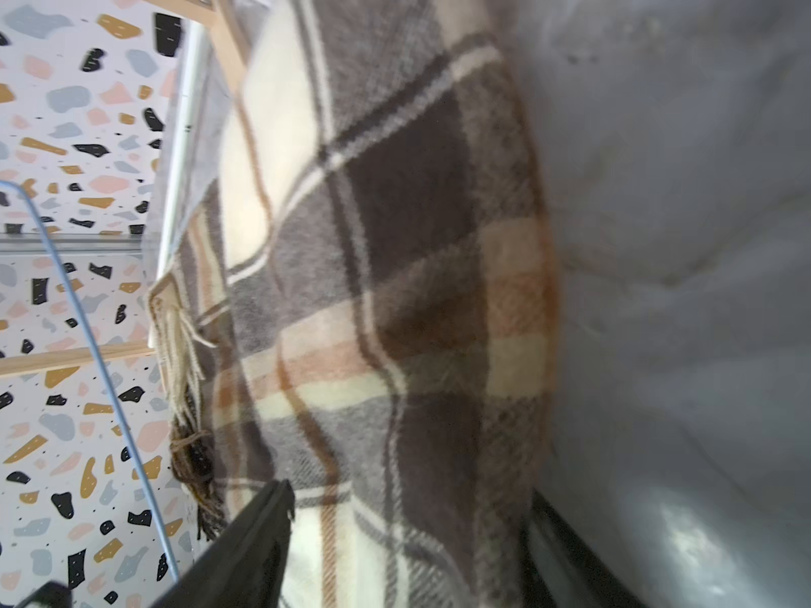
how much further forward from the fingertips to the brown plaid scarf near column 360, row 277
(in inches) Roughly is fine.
2 inches.
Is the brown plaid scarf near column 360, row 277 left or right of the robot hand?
Left.
